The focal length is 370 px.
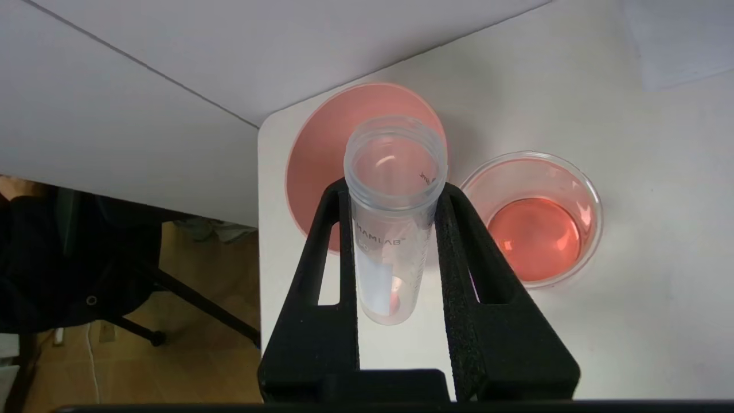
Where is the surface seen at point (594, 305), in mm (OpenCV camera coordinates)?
(172, 76, 273)

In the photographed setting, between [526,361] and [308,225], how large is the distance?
272 mm

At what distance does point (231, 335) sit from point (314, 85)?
1.29 metres

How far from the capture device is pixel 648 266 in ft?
0.86

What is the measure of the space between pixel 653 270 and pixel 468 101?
20.3cm

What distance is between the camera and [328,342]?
0.236 ft

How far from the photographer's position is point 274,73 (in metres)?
0.39

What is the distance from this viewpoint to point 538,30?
0.34 meters

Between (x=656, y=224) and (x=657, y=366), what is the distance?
98mm

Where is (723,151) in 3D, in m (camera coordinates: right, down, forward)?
(0.253, -0.036, 0.257)

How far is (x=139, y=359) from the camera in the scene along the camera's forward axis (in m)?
1.68

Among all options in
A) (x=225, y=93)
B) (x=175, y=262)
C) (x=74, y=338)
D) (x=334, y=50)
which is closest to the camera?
(x=334, y=50)

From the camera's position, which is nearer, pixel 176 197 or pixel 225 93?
pixel 225 93

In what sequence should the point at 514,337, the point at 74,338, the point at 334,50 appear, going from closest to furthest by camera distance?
the point at 514,337, the point at 334,50, the point at 74,338

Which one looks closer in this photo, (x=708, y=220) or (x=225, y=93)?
(x=708, y=220)

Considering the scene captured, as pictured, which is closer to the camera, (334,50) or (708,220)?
(708,220)

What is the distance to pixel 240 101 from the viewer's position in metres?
0.44

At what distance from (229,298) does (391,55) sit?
129.8 cm

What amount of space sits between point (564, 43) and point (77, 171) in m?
0.67

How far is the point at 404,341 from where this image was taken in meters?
0.33

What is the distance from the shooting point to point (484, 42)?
0.36 meters

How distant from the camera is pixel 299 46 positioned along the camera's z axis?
35.9cm

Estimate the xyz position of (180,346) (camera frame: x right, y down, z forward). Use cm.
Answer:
(-77.9, 60.9, 156.3)
